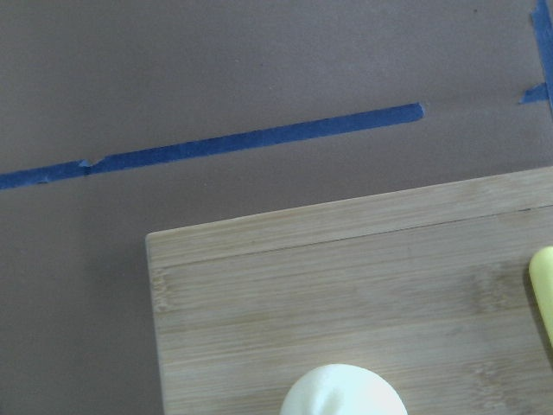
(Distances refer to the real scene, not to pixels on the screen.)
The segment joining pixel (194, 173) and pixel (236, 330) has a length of 9 cm.
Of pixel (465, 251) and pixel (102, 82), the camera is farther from pixel (102, 82).
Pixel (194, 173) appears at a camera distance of 23 cm.
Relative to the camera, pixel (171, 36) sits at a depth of 24 cm.
